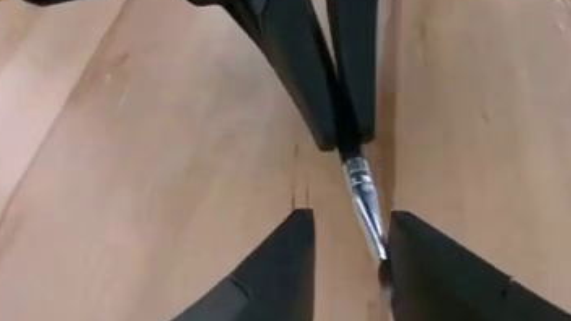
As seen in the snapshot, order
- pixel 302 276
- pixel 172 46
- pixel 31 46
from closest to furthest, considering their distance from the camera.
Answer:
pixel 302 276
pixel 172 46
pixel 31 46

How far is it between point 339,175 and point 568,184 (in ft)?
0.227

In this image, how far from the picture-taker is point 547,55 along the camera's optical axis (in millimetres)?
187

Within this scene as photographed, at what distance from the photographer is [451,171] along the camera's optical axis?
0.535 feet

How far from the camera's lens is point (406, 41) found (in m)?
0.208

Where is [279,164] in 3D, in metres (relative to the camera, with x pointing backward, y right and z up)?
(-0.180, -0.002, -0.002)

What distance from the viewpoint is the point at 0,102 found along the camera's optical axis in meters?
0.238

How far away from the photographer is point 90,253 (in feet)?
0.565

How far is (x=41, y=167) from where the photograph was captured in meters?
0.204

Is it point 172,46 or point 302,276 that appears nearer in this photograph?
point 302,276

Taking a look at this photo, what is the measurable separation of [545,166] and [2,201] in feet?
0.617

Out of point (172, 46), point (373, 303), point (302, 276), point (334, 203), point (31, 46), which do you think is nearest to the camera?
point (302, 276)

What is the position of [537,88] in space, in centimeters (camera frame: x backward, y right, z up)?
(-17.8, 8.7, 2.5)

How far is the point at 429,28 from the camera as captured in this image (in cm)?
21.0

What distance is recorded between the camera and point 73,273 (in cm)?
16.8

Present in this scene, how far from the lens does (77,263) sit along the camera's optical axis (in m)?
0.170

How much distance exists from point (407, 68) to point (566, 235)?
0.086 m

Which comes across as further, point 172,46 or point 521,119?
point 172,46

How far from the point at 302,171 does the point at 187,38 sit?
0.100 meters

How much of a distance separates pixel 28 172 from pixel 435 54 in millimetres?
162

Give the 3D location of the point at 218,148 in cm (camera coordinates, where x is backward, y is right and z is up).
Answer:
(-19.1, -2.4, 0.4)

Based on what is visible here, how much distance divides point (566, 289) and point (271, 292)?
0.323 ft

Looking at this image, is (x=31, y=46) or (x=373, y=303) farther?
(x=31, y=46)
